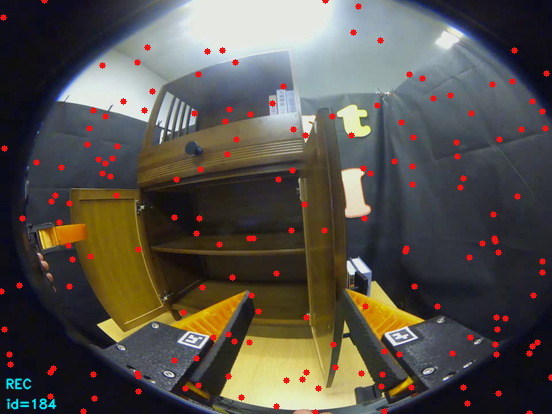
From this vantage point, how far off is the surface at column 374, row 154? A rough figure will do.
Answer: 33 inches
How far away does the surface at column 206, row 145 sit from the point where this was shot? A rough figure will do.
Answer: 18 inches
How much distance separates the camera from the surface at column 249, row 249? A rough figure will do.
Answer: 17 inches
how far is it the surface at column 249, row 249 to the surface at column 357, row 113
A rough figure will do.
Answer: 41 inches
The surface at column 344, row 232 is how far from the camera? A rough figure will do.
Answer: 5 inches
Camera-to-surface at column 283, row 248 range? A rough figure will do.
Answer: 17 inches
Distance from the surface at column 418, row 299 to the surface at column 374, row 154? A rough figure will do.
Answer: 35 inches
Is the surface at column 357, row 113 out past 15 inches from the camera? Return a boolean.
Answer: true
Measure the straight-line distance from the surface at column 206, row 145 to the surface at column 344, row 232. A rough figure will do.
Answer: 18 inches
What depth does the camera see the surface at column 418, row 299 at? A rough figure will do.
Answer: 23 inches
